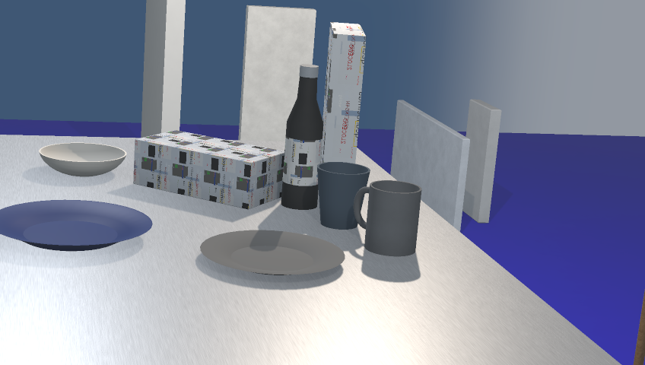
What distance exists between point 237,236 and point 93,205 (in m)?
0.24

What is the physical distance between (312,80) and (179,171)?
0.27 metres

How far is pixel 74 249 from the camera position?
1.52 metres

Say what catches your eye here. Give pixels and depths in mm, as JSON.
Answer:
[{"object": "bottle", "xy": [303, 145], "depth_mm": 1804}]

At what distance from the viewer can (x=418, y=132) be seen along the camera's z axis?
4971 mm

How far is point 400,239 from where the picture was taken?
5.308ft

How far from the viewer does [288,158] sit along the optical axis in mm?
1819

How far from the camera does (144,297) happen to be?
1380mm

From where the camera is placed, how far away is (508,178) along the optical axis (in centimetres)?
565.7

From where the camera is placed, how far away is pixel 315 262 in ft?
5.08

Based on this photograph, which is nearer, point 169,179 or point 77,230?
point 77,230

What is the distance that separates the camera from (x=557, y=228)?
15.748 ft

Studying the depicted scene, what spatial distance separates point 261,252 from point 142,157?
40.1cm

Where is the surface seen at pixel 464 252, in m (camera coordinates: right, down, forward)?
(0.210, 0.103, 1.670)

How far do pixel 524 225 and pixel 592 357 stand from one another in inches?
139.70

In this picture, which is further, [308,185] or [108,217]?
[308,185]

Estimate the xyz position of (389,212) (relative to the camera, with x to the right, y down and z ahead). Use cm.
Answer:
(9.6, 4.3, 160.7)

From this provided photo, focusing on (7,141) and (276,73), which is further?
(276,73)
